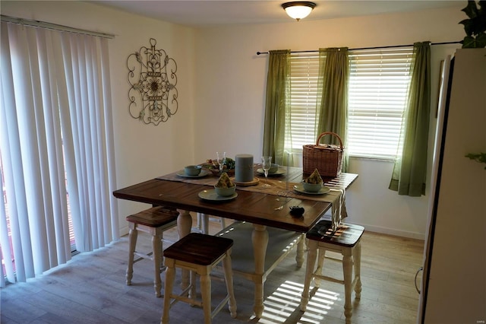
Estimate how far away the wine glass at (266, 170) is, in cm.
272.9
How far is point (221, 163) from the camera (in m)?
3.111
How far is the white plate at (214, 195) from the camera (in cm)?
236.1
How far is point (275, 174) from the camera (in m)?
3.063
